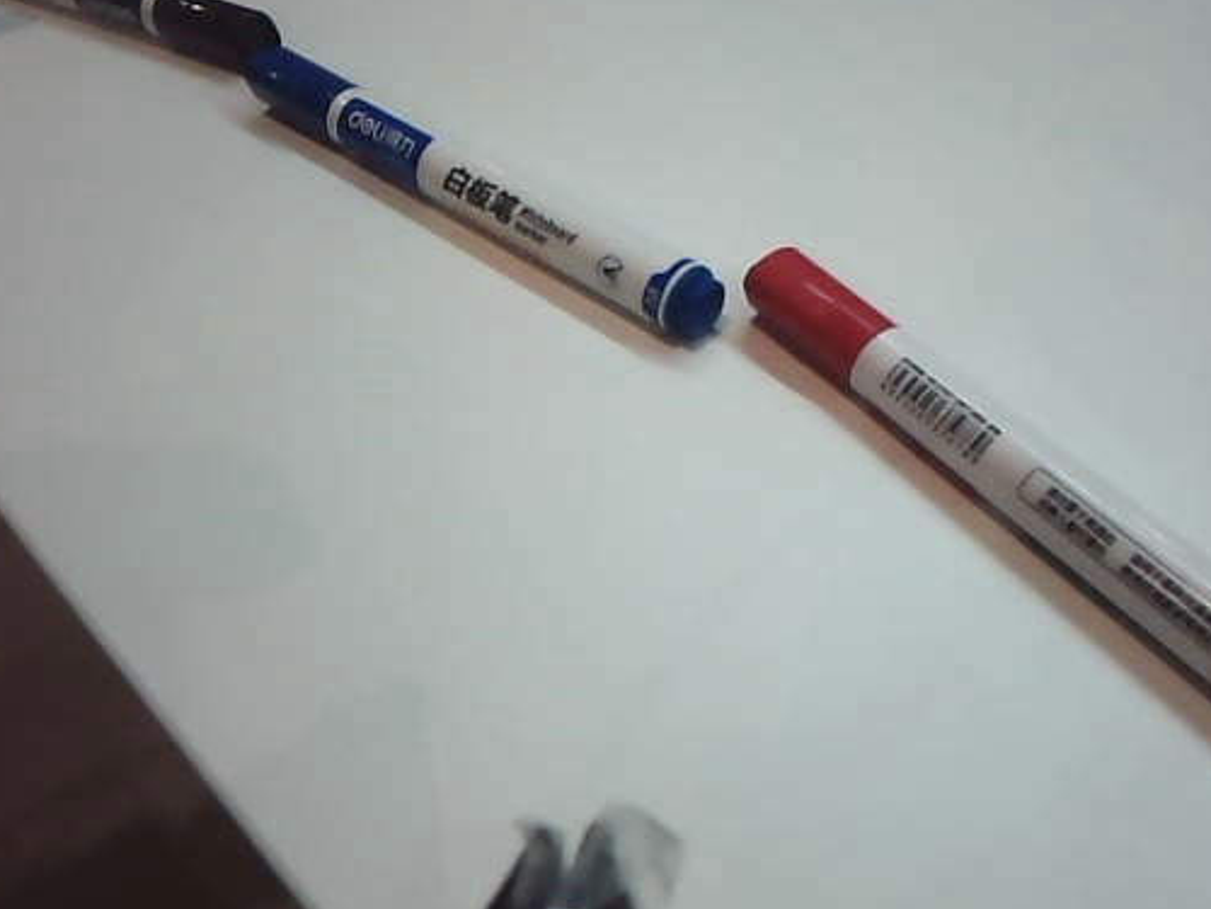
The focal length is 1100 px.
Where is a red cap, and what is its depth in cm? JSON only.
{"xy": [817, 316], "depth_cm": 21.8}
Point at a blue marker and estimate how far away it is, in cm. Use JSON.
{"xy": [655, 284], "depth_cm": 22.4}
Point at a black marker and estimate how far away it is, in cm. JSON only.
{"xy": [214, 30], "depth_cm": 29.9}
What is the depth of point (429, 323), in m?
0.238
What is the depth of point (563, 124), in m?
0.283
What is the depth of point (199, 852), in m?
0.165
